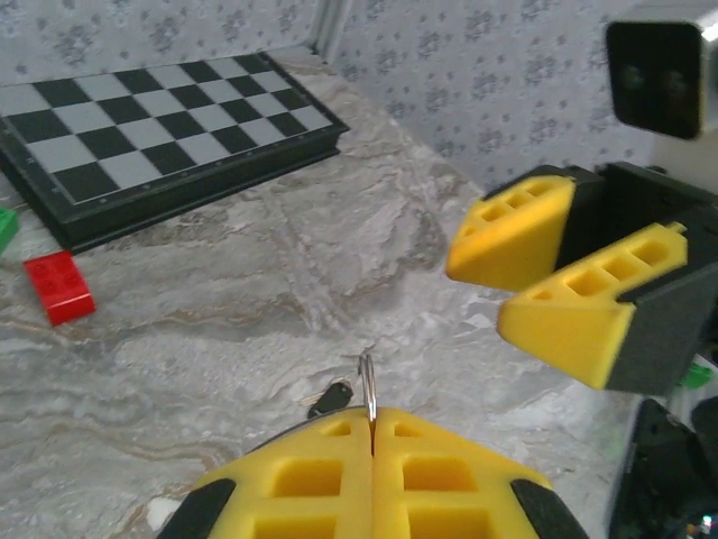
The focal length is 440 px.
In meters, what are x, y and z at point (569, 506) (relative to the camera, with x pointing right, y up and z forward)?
(0.193, -0.222, 0.409)

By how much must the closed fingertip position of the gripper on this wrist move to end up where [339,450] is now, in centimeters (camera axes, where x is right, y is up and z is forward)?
(-0.5, 0.5, -2.1)

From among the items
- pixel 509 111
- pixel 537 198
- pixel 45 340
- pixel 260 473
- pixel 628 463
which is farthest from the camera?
pixel 509 111

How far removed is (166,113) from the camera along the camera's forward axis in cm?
47.2

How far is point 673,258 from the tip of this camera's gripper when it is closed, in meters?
0.11

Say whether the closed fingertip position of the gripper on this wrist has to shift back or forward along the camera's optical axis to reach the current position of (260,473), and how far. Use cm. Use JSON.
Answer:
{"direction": "back", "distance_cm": 2.7}

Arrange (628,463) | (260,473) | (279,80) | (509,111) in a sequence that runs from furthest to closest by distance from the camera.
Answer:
(509,111) → (279,80) → (628,463) → (260,473)

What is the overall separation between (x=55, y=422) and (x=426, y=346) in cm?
32.4

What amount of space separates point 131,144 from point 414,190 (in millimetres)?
356

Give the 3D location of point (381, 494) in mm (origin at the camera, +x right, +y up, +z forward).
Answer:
(2, -31, 60)

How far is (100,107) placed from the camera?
44.3 cm

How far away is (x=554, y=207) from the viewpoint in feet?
0.60

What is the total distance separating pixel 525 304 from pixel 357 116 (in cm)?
60.2

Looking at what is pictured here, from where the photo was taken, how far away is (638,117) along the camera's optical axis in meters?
0.17

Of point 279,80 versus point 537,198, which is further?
point 279,80

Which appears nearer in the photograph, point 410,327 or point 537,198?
point 537,198

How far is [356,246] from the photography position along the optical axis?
512 mm

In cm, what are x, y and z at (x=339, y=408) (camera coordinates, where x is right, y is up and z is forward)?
(-2.2, -12.0, 38.3)

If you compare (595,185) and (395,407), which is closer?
(595,185)

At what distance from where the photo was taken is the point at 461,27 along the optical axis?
674 mm

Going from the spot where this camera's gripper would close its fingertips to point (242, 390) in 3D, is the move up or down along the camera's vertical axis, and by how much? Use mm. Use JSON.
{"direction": "down", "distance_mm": 65}

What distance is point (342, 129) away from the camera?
0.57m

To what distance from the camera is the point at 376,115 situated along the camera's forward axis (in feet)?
2.32

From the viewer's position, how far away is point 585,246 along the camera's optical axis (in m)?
0.20

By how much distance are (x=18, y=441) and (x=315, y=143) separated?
1.362ft

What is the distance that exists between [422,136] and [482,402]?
1.694 ft

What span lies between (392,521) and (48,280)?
380mm
